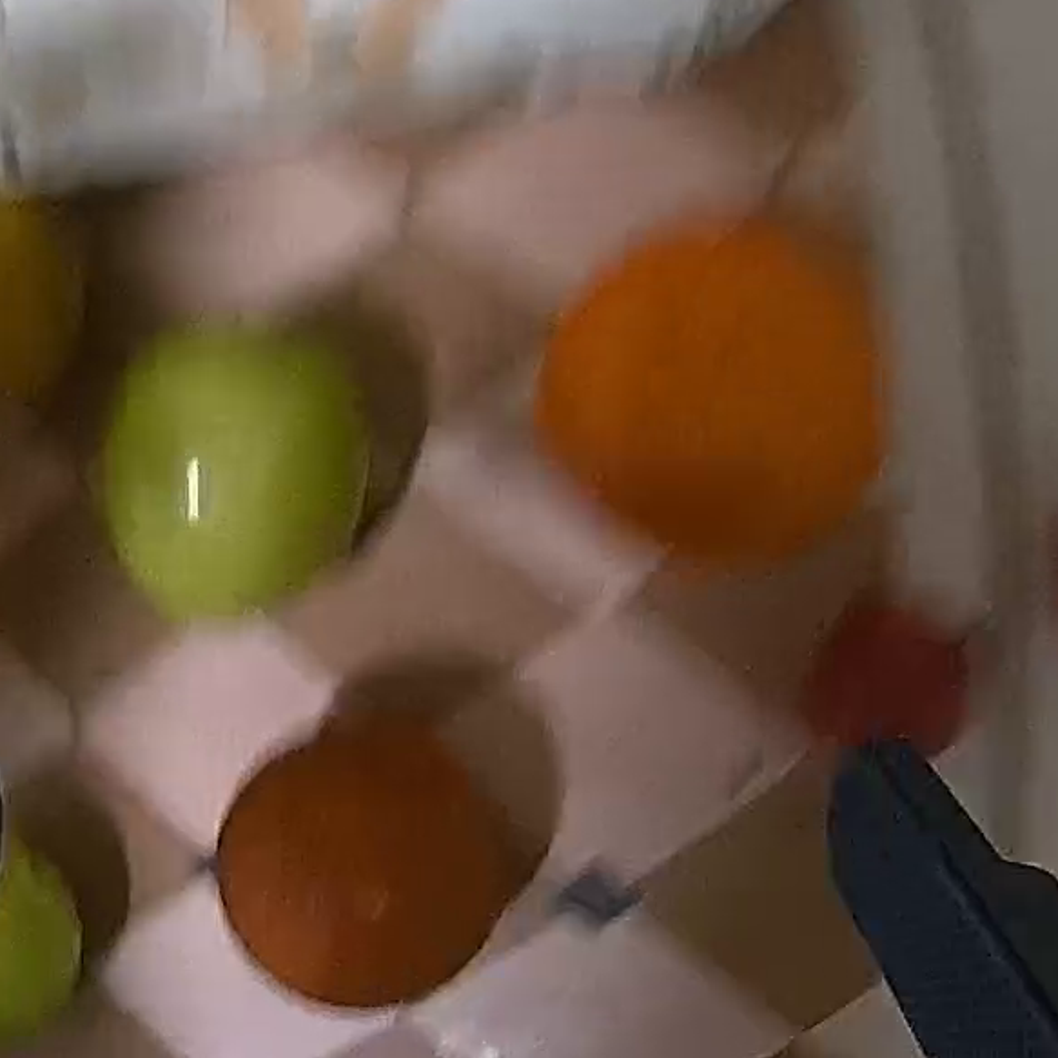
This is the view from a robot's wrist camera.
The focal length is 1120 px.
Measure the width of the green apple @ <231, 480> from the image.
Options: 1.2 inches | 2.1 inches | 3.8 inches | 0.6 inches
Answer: 2.1 inches
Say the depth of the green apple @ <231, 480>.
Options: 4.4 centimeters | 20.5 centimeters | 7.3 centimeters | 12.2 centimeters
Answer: 20.5 centimeters
